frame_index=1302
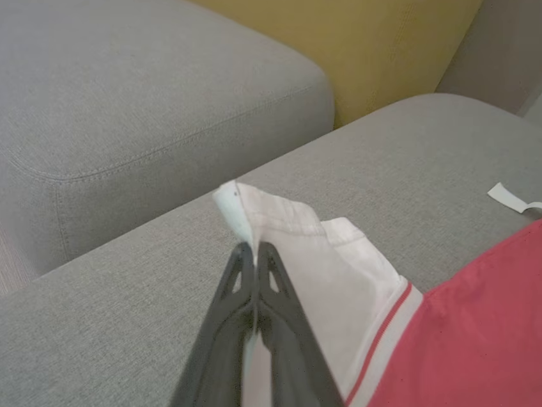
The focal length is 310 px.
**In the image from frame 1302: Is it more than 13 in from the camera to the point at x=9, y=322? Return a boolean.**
False

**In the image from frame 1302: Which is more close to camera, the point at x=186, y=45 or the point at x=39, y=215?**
The point at x=39, y=215

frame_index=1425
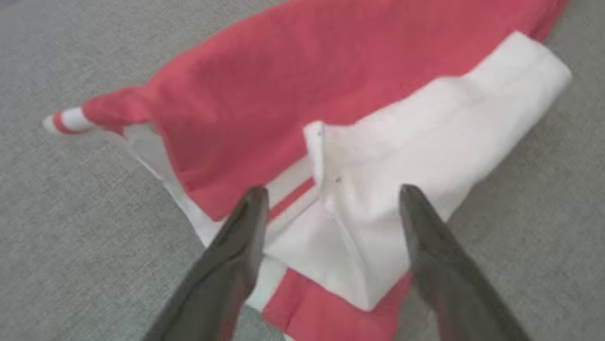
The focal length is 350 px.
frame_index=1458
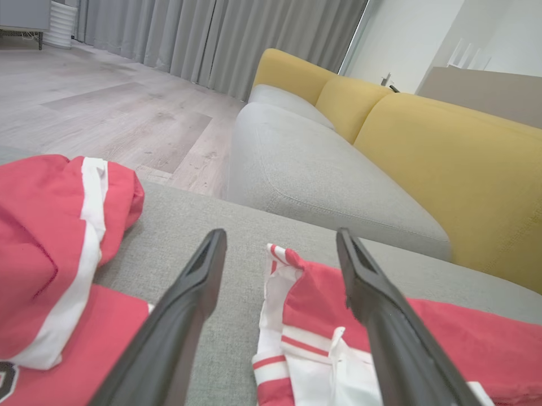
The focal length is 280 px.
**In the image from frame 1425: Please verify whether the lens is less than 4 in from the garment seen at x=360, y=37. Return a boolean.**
False

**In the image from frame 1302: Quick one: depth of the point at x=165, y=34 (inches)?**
Approximately 21.7 in

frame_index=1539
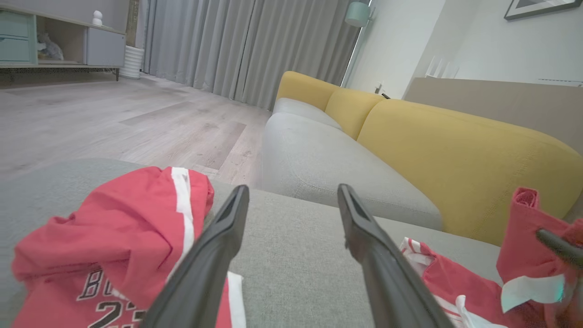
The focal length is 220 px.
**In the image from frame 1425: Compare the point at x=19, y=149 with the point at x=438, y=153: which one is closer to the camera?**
The point at x=438, y=153

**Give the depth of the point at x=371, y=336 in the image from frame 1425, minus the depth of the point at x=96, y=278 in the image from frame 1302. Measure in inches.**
-3.7 in

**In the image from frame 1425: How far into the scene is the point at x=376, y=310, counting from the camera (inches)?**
Approximately 4.6 in

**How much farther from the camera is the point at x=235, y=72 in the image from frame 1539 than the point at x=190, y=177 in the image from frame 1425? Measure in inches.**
128.6 in

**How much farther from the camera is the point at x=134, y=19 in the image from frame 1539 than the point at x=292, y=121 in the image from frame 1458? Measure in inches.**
50.6 in

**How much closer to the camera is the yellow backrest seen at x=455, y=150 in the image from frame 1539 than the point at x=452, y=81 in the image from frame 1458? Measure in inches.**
24.5 in

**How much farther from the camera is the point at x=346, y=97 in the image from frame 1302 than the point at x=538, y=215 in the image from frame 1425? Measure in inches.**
20.3 in

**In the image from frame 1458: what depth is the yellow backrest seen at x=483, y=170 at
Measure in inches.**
Approximately 29.4 in

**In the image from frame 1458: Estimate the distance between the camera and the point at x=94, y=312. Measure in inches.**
Approximately 6.2 in

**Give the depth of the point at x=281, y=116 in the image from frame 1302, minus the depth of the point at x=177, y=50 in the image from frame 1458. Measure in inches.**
-107.2 in

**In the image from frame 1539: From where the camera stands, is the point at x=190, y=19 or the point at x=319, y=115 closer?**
The point at x=319, y=115

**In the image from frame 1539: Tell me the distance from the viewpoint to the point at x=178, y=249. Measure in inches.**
Approximately 7.0 in

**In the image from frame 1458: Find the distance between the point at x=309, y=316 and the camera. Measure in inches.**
Approximately 7.1 in

